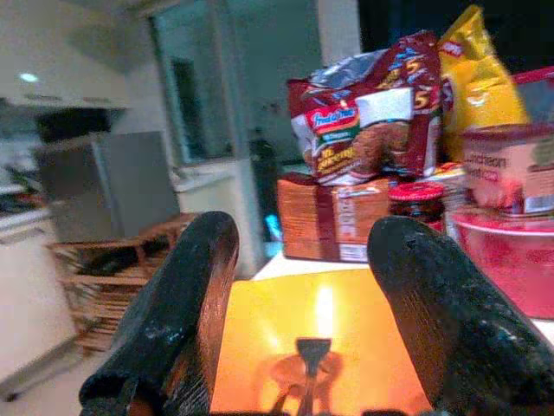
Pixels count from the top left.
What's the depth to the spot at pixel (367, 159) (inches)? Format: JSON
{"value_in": 17.1}
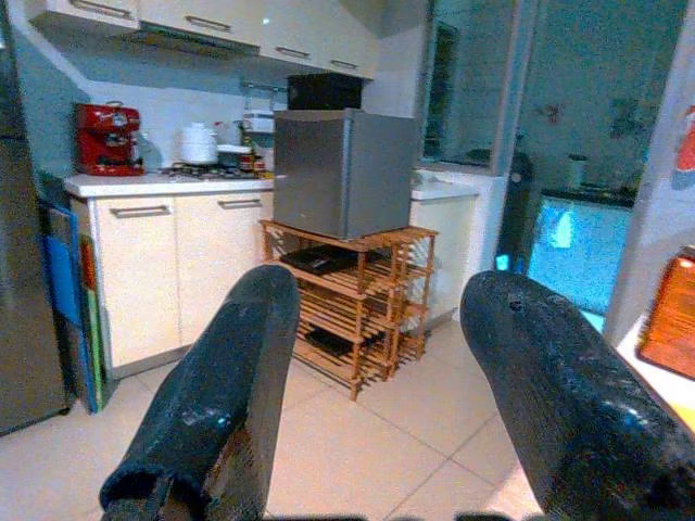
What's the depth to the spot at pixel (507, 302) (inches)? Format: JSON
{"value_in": 3.3}
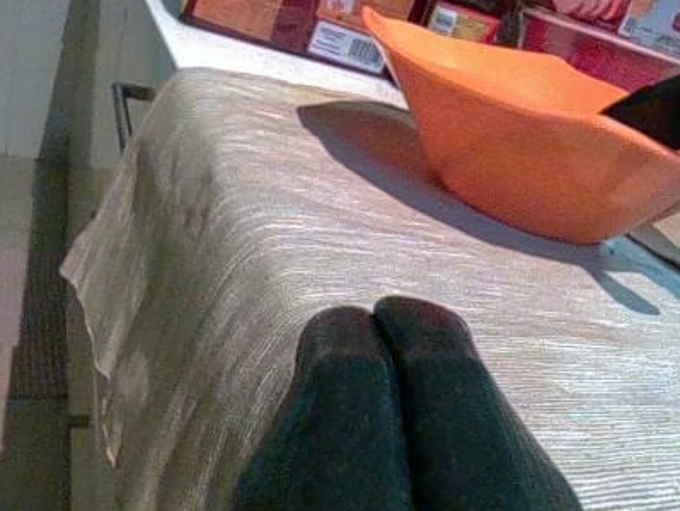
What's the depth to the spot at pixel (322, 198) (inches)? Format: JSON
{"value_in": 10.3}
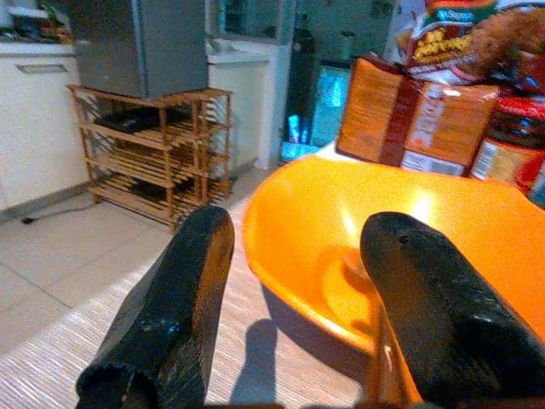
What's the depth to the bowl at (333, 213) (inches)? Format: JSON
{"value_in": 9.6}
